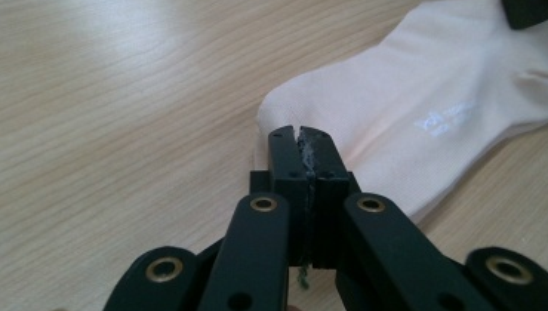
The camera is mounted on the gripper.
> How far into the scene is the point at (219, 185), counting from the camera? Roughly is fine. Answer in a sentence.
Along the camera's viewing axis, the point at (219, 185) is 14 centimeters out.
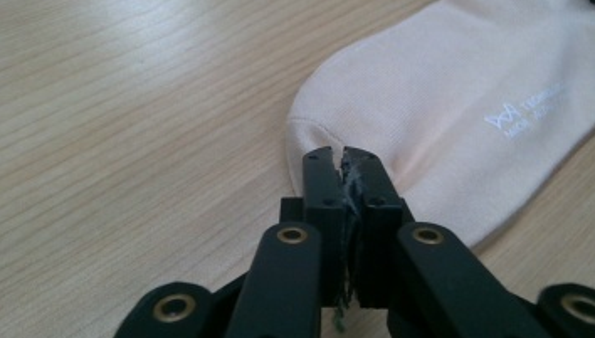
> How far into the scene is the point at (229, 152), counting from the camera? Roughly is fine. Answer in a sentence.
Along the camera's viewing axis, the point at (229, 152) is 13 centimeters out.
